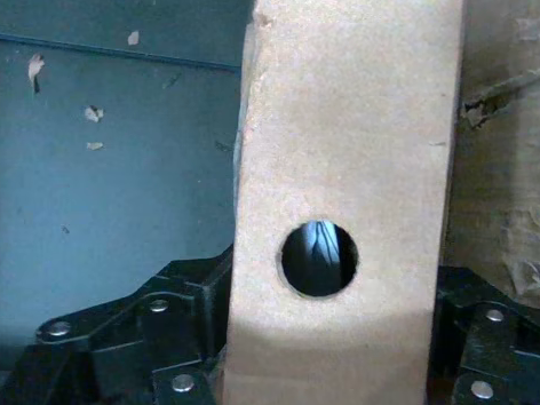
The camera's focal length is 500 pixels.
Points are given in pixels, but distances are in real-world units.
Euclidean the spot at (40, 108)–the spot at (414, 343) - 0.207 m
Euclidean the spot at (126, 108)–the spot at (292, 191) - 0.155 m
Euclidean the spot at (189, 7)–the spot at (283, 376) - 0.180 m
